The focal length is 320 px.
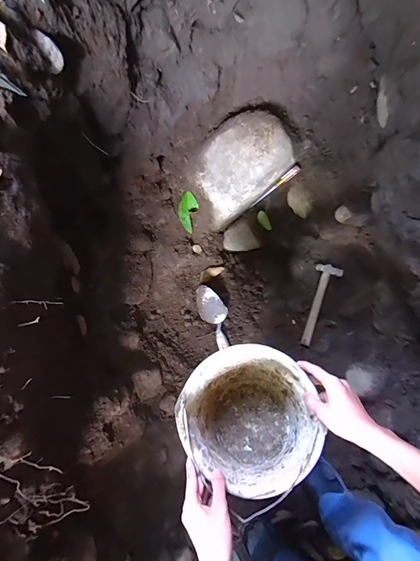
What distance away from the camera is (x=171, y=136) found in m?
0.920

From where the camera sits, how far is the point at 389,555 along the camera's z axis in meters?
0.482

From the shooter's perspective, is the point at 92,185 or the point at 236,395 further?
the point at 92,185

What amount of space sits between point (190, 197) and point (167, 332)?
1.464 ft

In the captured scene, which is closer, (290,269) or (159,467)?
(159,467)

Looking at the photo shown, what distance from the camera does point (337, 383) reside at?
50.9 centimetres

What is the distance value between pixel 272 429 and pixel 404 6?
913 mm

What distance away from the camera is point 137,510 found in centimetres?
88.6

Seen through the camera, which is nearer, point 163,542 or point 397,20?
point 397,20

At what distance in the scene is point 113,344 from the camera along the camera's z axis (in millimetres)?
902

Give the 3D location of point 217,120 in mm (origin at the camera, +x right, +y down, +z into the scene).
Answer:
(24, -491, 975)

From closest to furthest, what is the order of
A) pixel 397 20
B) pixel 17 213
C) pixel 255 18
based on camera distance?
pixel 17 213, pixel 397 20, pixel 255 18

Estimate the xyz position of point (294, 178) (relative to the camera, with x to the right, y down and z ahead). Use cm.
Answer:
(26.7, -32.0, 100.3)

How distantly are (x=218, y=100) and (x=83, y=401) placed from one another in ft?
2.873

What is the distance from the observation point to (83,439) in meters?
0.747

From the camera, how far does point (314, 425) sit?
0.551 metres

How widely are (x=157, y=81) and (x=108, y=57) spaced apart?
0.675 ft

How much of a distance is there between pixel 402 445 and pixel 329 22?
90.2 cm

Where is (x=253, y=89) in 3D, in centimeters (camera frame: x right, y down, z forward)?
(12.7, -55.3, 92.0)

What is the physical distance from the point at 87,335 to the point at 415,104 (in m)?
0.922

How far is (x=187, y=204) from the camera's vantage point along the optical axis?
104.0 cm

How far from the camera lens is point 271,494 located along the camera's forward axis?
0.493 meters

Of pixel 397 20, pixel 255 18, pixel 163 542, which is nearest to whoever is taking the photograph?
pixel 397 20
